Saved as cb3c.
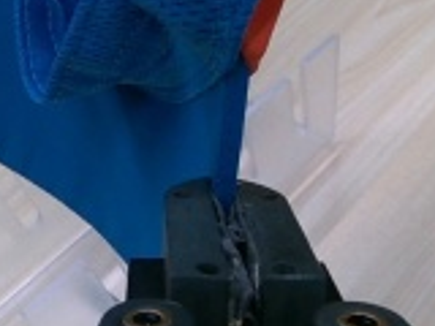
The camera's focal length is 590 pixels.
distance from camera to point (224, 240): 9.7 cm
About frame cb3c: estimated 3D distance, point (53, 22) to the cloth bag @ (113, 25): 4.1 cm
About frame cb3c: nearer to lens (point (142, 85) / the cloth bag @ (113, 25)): the cloth bag @ (113, 25)
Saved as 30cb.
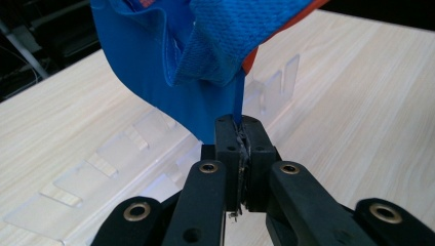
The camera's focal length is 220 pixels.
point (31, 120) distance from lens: 33.4 cm
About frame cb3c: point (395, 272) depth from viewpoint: 26.2 cm
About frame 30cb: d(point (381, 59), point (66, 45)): 115.6 cm
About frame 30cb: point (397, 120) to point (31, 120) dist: 49.6 cm
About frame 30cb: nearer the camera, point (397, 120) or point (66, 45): point (397, 120)
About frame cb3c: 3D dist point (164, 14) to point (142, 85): 3.7 cm
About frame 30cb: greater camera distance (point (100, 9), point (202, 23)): point (100, 9)
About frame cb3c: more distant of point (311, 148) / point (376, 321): point (311, 148)
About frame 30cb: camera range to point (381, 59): 32.7 cm
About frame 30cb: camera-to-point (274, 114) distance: 27.7 cm
